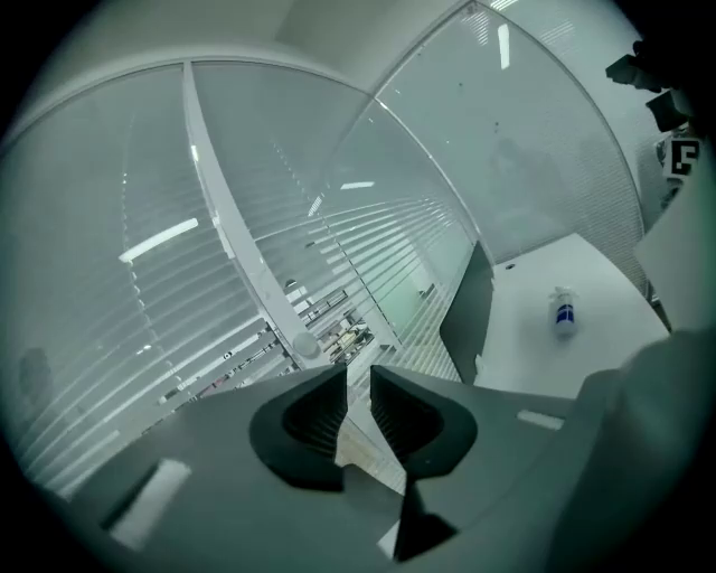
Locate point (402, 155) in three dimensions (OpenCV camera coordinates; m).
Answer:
(0.213, -0.624, 0.685)

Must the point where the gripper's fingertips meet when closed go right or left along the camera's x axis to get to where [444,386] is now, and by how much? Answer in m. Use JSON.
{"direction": "right", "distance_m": 0.033}

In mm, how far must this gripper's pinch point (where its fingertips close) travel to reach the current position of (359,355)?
178

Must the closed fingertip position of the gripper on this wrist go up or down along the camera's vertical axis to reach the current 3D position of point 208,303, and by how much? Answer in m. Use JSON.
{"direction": "up", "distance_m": 0.029}

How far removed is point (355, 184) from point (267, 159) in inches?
8.82

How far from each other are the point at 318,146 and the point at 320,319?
0.458 m

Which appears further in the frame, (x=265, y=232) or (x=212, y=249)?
(x=265, y=232)

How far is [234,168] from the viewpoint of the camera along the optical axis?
24.1 centimetres

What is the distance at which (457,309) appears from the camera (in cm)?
42.4

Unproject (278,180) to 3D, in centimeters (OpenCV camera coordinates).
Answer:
(-16.0, -20.7, 28.9)

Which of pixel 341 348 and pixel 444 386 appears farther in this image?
pixel 341 348

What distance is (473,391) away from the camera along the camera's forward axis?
0.059 meters

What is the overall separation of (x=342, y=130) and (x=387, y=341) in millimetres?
688

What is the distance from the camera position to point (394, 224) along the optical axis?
454mm

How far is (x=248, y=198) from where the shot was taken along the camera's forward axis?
245 millimetres

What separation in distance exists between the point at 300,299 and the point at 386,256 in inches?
9.02

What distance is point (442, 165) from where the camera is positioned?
90.4cm

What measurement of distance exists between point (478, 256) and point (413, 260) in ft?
1.594

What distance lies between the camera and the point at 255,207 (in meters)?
0.249

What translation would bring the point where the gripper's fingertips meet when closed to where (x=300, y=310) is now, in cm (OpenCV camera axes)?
(-9.4, -1.4, 13.3)

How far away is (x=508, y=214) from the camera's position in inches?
30.74

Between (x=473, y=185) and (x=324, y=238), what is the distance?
1.085 metres

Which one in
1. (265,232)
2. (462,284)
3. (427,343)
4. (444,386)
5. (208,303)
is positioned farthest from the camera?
(462,284)

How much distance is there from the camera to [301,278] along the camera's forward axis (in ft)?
0.862

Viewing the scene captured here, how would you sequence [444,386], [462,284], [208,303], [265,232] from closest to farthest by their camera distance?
1. [444,386]
2. [208,303]
3. [265,232]
4. [462,284]

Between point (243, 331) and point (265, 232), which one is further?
point (265, 232)

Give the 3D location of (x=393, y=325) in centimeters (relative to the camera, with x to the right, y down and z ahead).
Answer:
(7.2, 8.4, 33.8)
